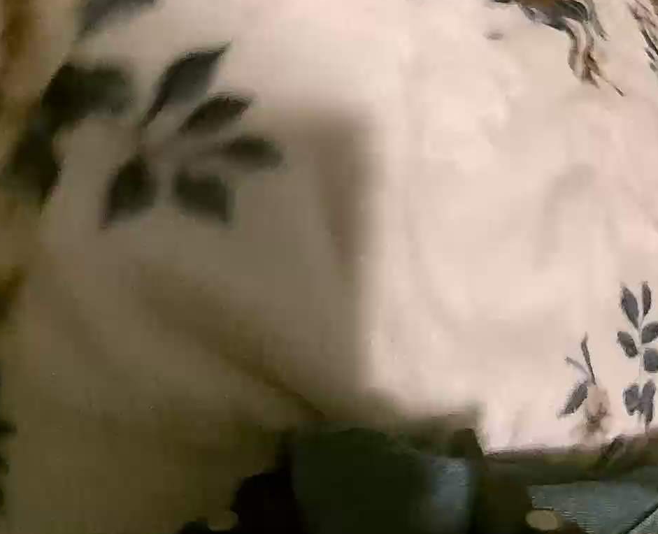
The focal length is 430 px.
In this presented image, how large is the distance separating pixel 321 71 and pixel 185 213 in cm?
6.4

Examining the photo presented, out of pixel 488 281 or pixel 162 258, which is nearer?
pixel 162 258

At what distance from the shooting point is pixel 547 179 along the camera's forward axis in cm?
16.8

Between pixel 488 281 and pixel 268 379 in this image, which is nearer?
pixel 268 379

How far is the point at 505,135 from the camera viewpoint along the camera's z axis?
0.528 feet

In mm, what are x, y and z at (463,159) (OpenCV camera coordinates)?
(48, -40, 147)

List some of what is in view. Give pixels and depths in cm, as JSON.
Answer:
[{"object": "jeans", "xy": [621, 501], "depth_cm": 12.8}]

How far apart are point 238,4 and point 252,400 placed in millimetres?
121

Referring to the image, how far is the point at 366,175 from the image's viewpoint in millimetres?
128

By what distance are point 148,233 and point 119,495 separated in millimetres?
64

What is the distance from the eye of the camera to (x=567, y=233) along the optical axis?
16.8cm

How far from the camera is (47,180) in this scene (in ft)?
0.292

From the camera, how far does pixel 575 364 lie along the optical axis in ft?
0.511

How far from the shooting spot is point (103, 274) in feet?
0.302

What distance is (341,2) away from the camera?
0.137 metres

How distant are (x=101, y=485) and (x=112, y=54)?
4.43 inches

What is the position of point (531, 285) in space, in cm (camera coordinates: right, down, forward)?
(7.8, 0.6, 15.1)

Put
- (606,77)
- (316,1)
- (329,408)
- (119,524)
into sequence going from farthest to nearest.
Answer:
(606,77) → (316,1) → (329,408) → (119,524)
